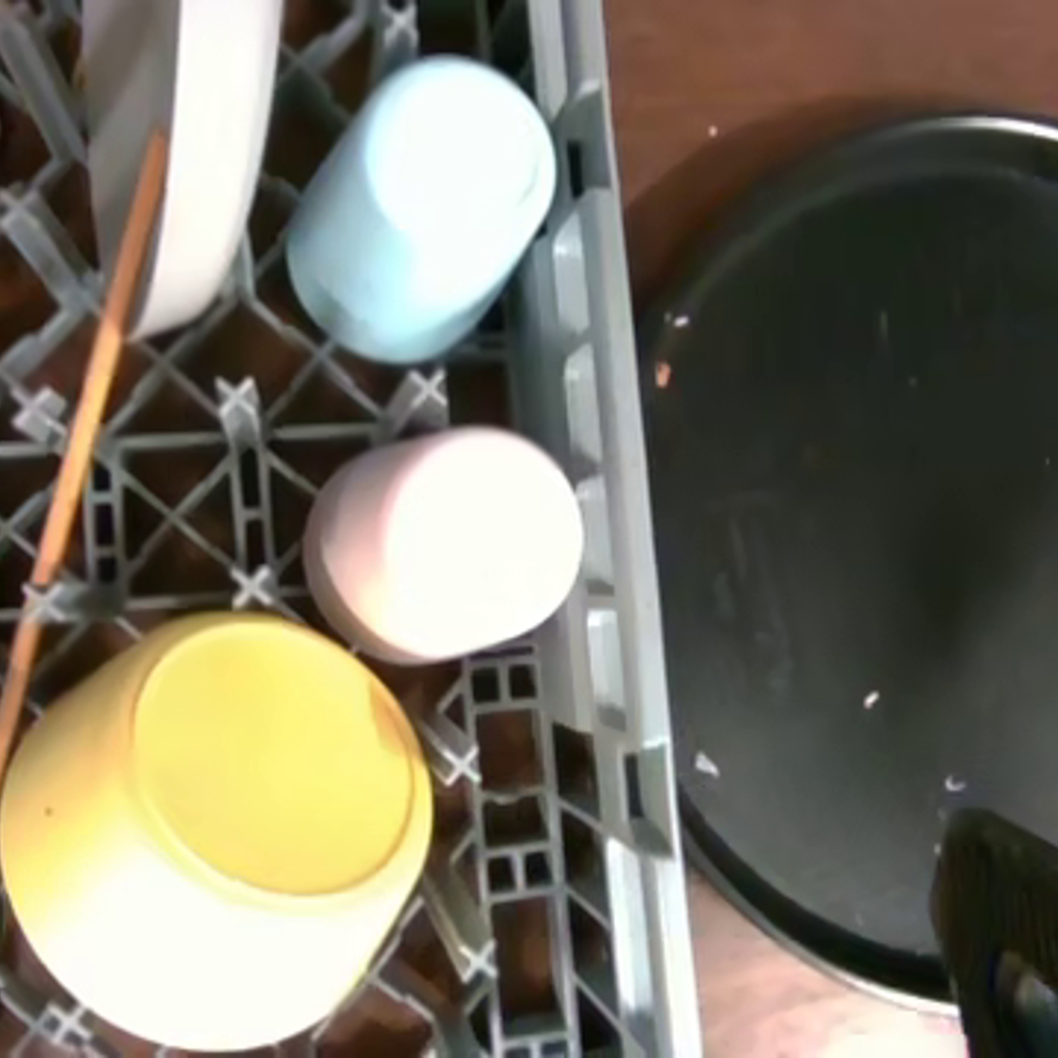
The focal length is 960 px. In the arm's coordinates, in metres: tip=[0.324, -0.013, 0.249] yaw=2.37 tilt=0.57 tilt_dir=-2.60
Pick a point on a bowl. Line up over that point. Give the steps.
Bowl: pixel (221, 824)
Where the gripper would land: (362, 707)
Offset right in the image: about -0.035 m
Offset up in the image: about -0.024 m
Image right, in the arm's axes = (cos(yaw), sin(yaw)) = (cos(2.37), sin(2.37)) = (-0.717, 0.697)
Image up, in the arm's axes = (-sin(yaw), cos(yaw)) = (-0.697, -0.717)
Move = offset right * image right + offset up * image up = -0.035 * (-0.717, 0.697) + (-0.024) * (-0.697, -0.717) = (0.042, -0.007) m
Goal = tip + move = (0.324, -0.013) + (0.042, -0.007) = (0.366, -0.020) m
Length of the move = sqrt(0.042^2 + (-0.007)^2) = 0.043 m
Lined up before the move (within 0.02 m)? 0.043 >= 0.02, so no
